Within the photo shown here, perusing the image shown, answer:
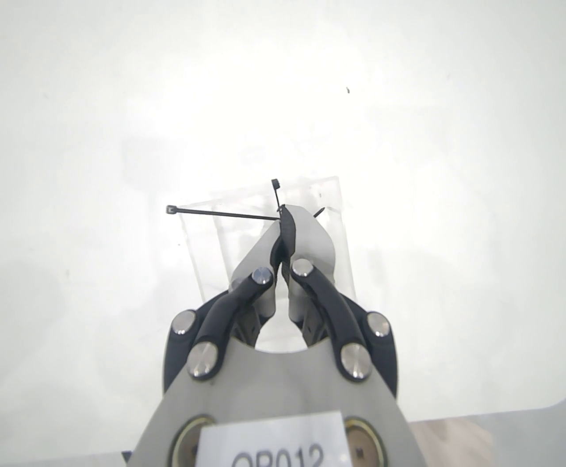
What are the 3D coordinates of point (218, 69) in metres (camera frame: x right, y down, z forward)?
(-0.047, -0.107, 0.137)

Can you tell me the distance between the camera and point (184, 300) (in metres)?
0.161

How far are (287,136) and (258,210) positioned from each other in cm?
5.7

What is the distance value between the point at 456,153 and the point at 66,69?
285 millimetres

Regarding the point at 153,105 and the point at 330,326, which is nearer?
the point at 330,326

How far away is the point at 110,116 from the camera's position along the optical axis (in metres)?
0.141

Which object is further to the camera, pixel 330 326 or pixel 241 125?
pixel 241 125

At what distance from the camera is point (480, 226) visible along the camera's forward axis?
15.6cm

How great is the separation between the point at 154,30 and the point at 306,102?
11.3 centimetres

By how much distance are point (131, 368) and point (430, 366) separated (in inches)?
10.44

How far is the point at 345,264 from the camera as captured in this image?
15.7 cm

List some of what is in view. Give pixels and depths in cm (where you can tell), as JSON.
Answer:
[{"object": "clear plastic stand", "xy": [202, 246]}, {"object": "white table", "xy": [132, 111], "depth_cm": 14.0}, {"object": "black zip tie", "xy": [221, 215]}]

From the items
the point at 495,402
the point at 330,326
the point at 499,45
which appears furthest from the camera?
the point at 495,402

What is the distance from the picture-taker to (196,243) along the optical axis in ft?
0.507

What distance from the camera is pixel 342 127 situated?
0.469ft

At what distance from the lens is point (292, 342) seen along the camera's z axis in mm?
166

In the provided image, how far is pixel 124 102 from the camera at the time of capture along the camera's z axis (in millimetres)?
140

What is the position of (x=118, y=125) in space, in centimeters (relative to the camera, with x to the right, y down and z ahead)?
(-12.2, -7.1, 14.2)
